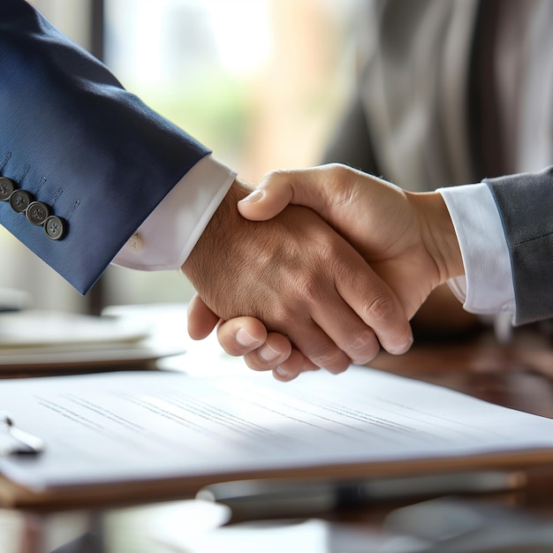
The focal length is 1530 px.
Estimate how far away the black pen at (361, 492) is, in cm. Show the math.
Edge pixels: (195, 498), (525, 483)
Physical size parallel to the image plane ≈ 16.9 cm
Size in pixels = √((525 − 195)² + (498 − 483)²) = 330 px
Depth = focal length × physical size / size in pixels = 1530 × 16.9 / 330 = 78.4 cm
